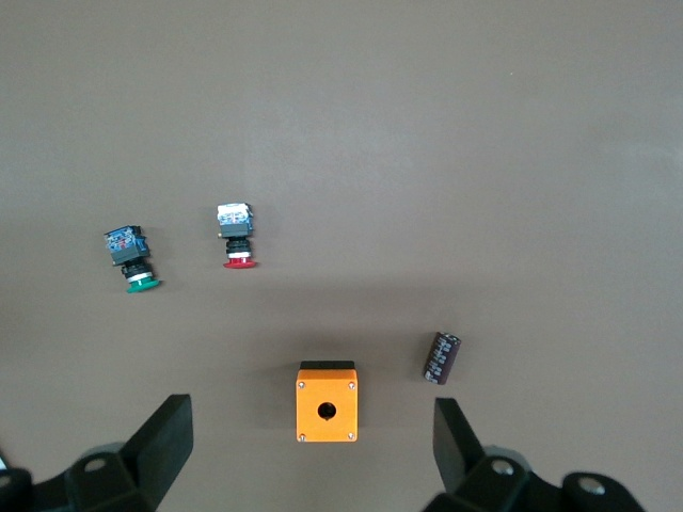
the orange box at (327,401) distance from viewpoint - 0.49 meters
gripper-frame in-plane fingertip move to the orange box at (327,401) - left 0.01 meters and down 0.15 meters
